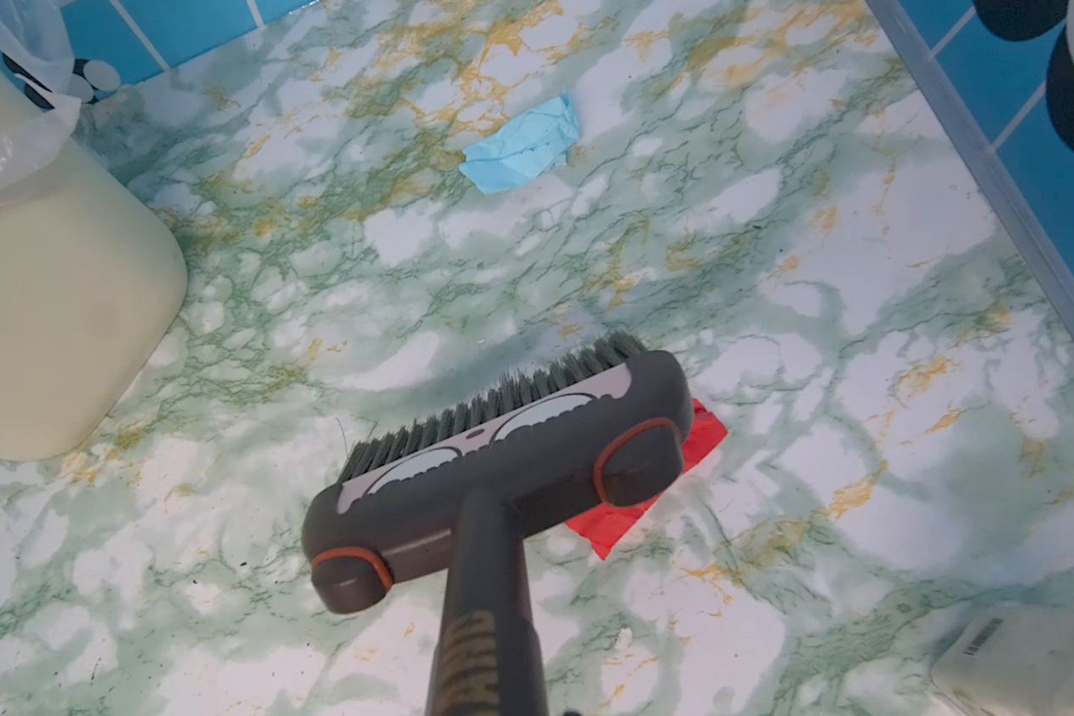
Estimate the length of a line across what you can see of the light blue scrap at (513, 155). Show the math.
Actual size: about 7.2 cm
Endpoints: (472, 181), (575, 117)
Size in pixels = sqrt((575 - 472)^2 + (181 - 117)^2) = 121 px
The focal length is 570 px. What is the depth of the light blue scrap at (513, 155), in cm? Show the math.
Depth = focal length * actual size / size in pixels = 570 * 7.2 / 121 = 33.9 cm
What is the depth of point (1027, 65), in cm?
31.6
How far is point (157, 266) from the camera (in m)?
0.369
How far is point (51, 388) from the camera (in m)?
0.342
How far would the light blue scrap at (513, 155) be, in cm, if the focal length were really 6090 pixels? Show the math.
Depth = focal length * actual size / size in pixels = 6090 * 7.2 / 121 = 362.4 cm
